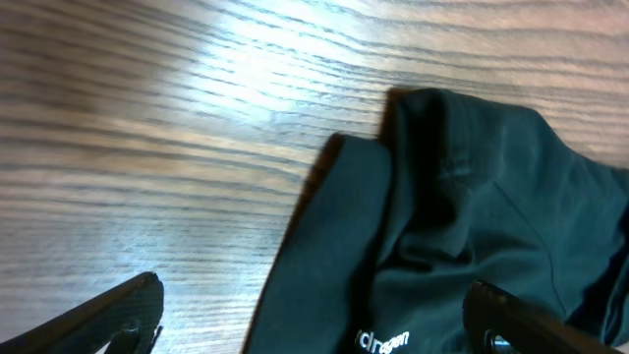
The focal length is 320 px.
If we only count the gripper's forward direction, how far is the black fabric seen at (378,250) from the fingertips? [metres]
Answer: 0.059 meters.
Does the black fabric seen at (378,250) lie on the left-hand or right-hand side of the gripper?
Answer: Right.
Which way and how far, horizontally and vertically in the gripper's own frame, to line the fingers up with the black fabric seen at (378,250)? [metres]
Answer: Right: 0.033 meters, down: 0.032 meters.
